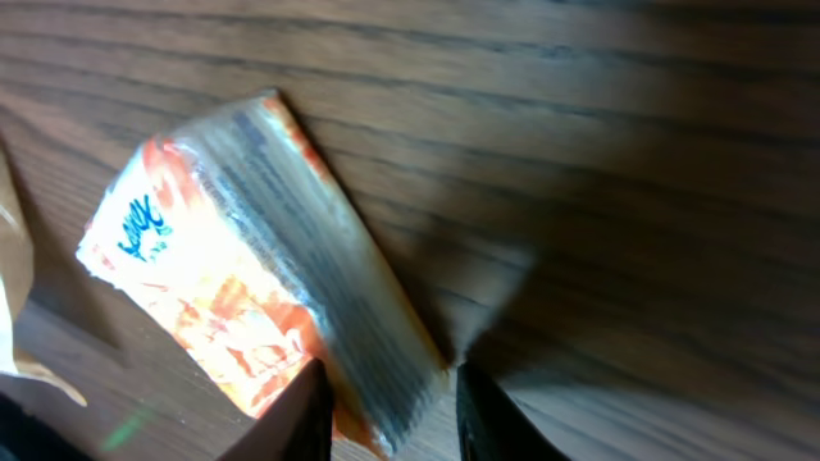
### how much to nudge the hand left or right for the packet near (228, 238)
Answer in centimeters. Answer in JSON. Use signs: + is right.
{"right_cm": -3.0}

